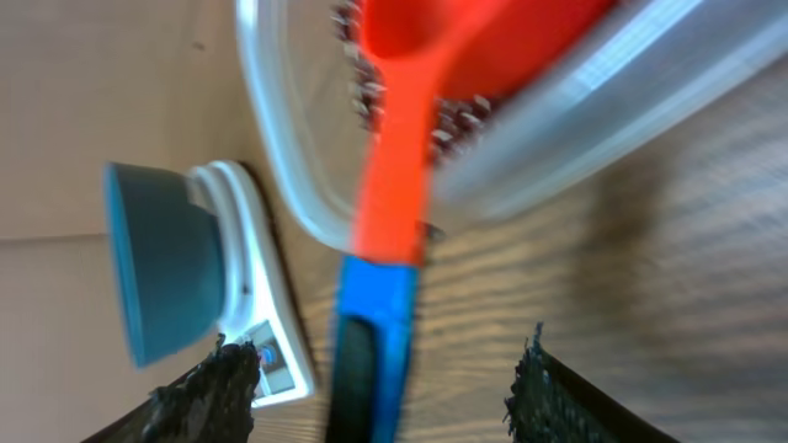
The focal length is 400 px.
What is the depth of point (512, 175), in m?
0.069
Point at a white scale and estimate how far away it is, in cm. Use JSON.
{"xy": [259, 319], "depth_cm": 31.7}
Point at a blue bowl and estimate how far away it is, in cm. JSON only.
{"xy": [165, 240], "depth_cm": 27.2}
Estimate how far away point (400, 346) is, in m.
0.081
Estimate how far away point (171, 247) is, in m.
0.275
